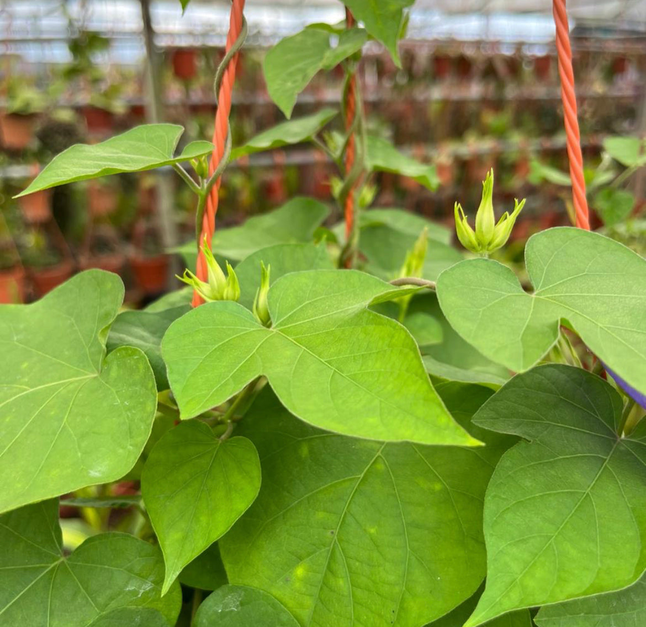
Q1. Tell me how far into the scene the unopened bud at (x=262, y=297) sits, measured from the camera.
A1. That's 30.9 cm.

Q2. Estimate the true distance between the heart-shaped leaf at (x=314, y=360) and the green flower bud at (x=486, y=213).
A2. I'd say 8.4 cm.

Q3. What's the distance from my viewpoint to pixel (x=482, y=237)?
A3. Around 31.0 cm.

Q4. What distance is the green flower bud at (x=486, y=213) from the camera at?
A4. 30.6 cm or so.

Q5. What's the front-to-back distance from the heart-shaped leaf at (x=314, y=360) to the hanging rope at (x=351, y=137), relative to the camera?
A5. My estimate is 14.9 cm.

Q6. depth of pixel (x=629, y=314)
A6. I'd say 26.6 cm.

